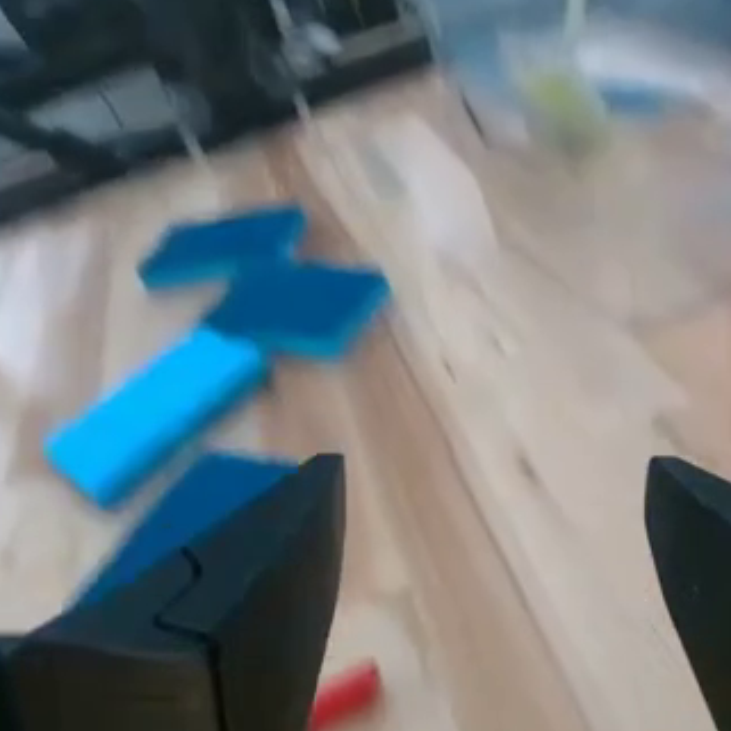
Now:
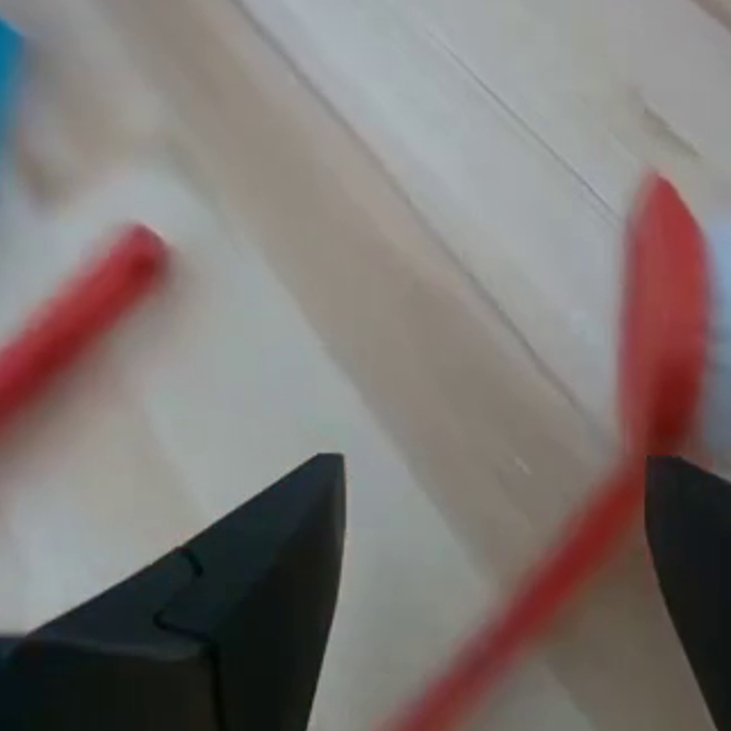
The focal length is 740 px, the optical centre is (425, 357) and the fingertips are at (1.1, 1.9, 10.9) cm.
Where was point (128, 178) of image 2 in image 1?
[373, 621]
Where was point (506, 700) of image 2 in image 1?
out of view
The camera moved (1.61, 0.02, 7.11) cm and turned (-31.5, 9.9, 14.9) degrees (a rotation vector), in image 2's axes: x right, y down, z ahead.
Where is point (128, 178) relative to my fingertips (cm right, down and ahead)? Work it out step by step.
Same point in image 1: (373, 621)
Lens distortion: small
With the camera's turn undone = (373, 621) rotated by (31.5, -9.9, -14.9) degrees = (261, 228)
Shift in x = 261 - 128 = 133 px
Pixels from centre = 261 - 425 = -164 px
Depth = (focal length * move right - pixels from centre * move ahead) / shift = (740 * 1.61 - (-164) * 7.11) / 133 = (1191.4 - (-1166.04)) / 133 = 2357.44 / 133 = 17.7 cm
Right of the camera = (x - centre x) * depth / focal length = (128 - 425) * 17.7 / 740 = -7.1 cm
Down from the camera = (y - centre y) * depth / focal length = (178 - 357) * 17.7 / 740 = -4.3 cm
Offset = (right, down, depth) - fingertips = (-7.1, -4.3, 17.7) - (1.1, 1.9, 10.9) = (-8.2, -6.2, 6.8) cm
Between the fingers? no
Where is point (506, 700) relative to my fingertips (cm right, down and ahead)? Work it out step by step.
Same point in image 1: out of view, so can't triangulate
Depth ≈ 13.9 cm
Right of the camera = (x - centre x) * depth / focal length = (506 - 425) * 13.9 / 740 = 1.5 cm
Down from the camera = (y - centre y) * depth / focal length = (700 - 357) * 13.9 / 740 = 6.4 cm
Offset = (right, down, depth) - fingertips = (1.5, 6.4, 13.9) - (1.1, 1.9, 10.9) = (0.4, 4.5, 3.0) cm
Between the fingers? no
